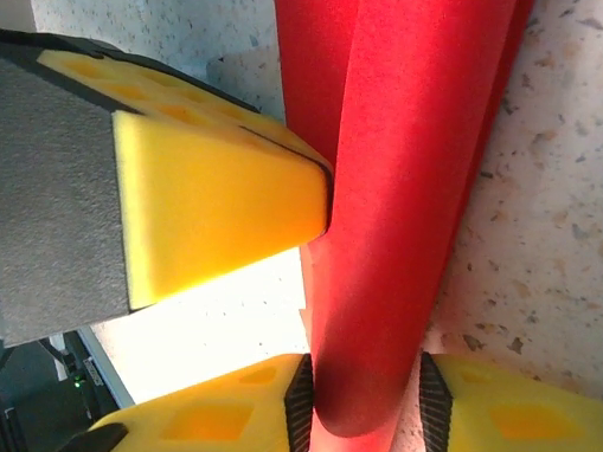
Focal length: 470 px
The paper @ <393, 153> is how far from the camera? 0.070 metres
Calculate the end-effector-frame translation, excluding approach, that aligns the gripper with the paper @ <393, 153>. Right by 0.004 metres / up by 0.048 metres
